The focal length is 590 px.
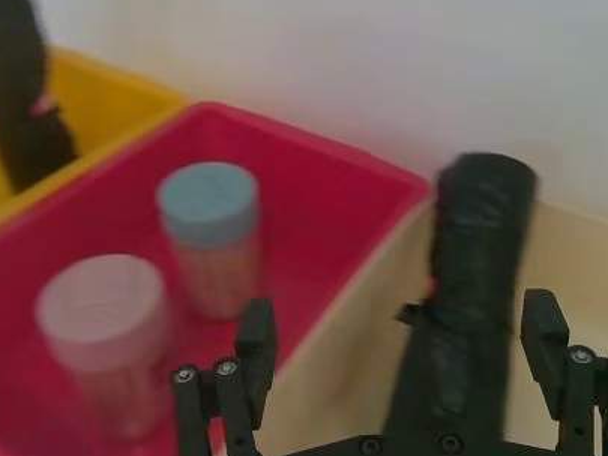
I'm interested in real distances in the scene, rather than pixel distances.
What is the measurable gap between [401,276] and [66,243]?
19.2cm

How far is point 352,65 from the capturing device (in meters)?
0.376

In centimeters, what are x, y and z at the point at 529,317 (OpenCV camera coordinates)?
(6.3, 2.5, 16.2)

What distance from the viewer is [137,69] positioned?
49.5 cm

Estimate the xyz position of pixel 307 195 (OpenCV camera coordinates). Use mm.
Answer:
(3, -21, 381)

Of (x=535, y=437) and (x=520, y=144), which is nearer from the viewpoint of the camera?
(x=535, y=437)

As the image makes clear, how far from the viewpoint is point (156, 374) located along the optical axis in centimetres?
28.3

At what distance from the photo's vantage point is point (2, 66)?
368 millimetres

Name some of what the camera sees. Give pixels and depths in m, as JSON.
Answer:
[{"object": "roll", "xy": [469, 270], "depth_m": 0.260}]

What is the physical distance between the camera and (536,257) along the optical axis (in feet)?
1.011

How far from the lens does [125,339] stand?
0.256 metres

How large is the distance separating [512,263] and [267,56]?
23.5 centimetres

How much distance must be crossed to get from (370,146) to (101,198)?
17.4 centimetres

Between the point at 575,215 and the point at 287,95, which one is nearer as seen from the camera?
the point at 575,215

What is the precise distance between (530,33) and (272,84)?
0.632 ft

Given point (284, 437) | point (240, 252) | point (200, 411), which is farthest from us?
point (240, 252)

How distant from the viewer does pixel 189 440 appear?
136 millimetres

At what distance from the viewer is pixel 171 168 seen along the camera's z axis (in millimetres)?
397
